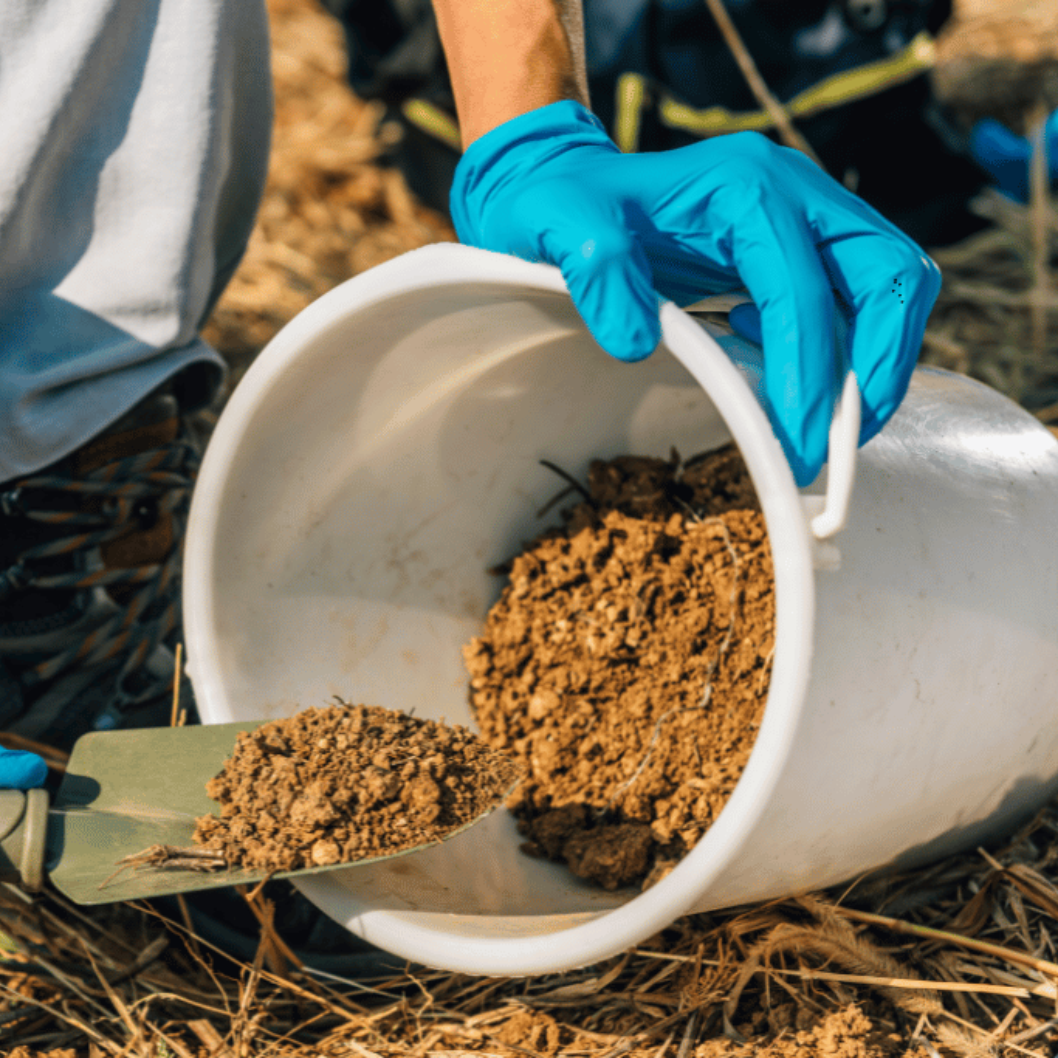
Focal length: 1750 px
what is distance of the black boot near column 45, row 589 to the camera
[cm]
78 cm.
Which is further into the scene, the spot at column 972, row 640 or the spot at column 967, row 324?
It's the spot at column 967, row 324.
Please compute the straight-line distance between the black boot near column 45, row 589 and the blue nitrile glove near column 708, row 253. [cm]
I'd say 33 cm.
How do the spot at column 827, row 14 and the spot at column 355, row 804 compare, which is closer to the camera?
The spot at column 355, row 804, by the look of it.
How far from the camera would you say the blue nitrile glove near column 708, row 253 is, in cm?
That's 60 cm.
